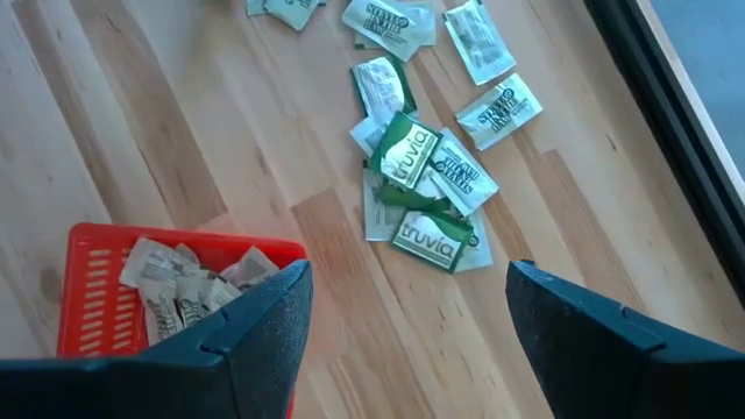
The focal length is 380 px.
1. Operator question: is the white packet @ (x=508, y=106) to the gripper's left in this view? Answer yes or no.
no
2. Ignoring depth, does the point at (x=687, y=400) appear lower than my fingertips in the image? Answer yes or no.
yes
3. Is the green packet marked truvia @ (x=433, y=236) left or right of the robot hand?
right
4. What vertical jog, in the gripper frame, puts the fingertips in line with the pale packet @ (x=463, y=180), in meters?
down 0.023
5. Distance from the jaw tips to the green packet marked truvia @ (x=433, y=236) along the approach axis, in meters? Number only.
0.164
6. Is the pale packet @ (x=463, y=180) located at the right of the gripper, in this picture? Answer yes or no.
yes
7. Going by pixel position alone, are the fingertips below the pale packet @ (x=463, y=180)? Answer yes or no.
yes
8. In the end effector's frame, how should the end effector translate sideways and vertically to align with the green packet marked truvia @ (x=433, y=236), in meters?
right 0.031, down 0.063
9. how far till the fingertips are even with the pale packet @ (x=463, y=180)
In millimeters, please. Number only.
179
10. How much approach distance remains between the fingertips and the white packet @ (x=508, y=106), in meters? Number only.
0.197
